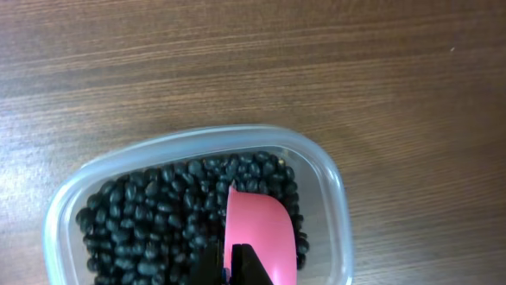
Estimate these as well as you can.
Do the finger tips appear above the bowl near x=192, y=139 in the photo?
No.
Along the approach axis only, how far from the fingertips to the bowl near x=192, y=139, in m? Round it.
Approximately 0.07 metres.
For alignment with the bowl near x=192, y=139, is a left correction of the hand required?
yes
